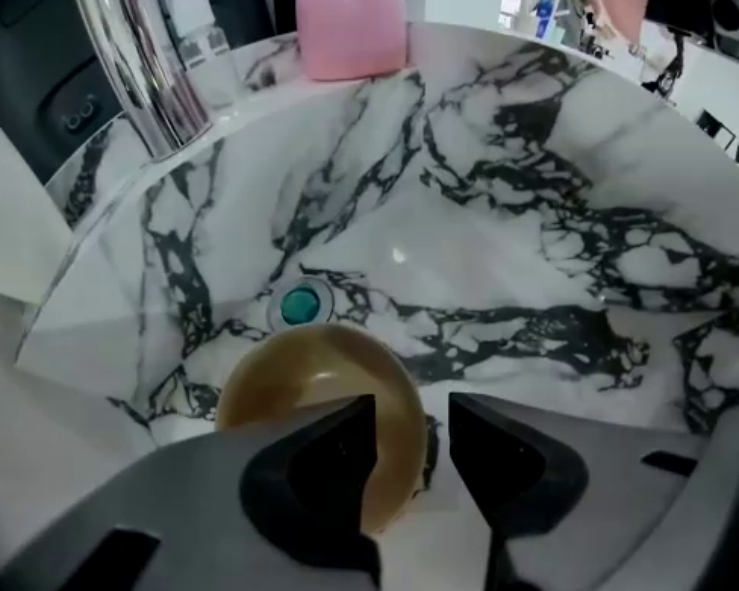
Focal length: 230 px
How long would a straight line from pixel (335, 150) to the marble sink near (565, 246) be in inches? 8.3 inches.
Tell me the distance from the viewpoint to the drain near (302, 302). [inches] 8.0 inches.
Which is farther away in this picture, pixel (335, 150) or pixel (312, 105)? Pixel (335, 150).
